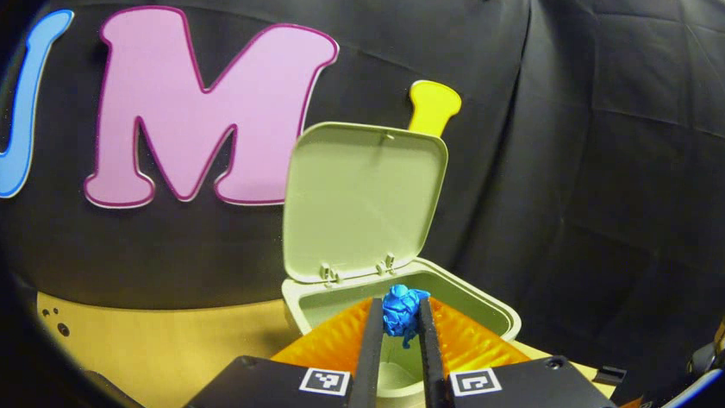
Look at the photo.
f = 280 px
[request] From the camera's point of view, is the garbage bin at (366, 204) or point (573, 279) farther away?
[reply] Point (573, 279).
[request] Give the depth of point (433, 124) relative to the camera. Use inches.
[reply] About 21.3in.
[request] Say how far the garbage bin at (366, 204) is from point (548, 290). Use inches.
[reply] About 28.6in.
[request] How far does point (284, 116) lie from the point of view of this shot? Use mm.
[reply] About 373mm.
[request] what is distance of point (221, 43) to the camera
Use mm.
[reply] About 269mm.
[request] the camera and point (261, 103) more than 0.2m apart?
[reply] Yes.
